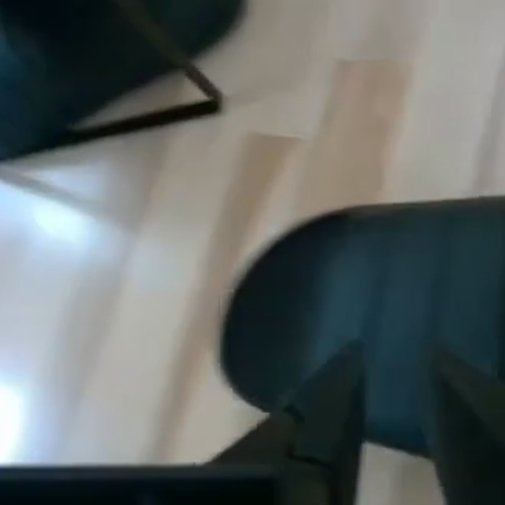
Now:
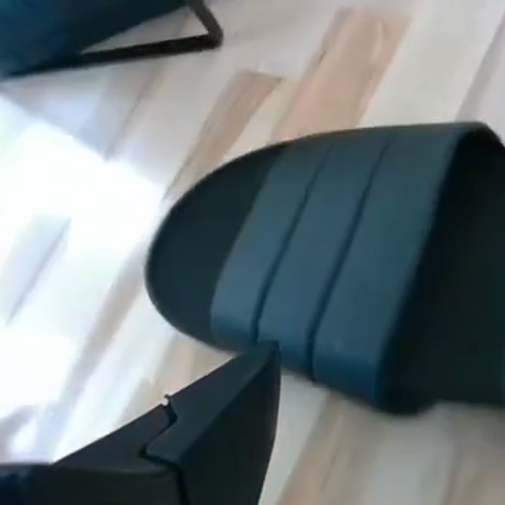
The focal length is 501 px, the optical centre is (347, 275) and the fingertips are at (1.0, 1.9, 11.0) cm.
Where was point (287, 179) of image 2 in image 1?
[358, 251]
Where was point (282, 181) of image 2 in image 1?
[354, 253]
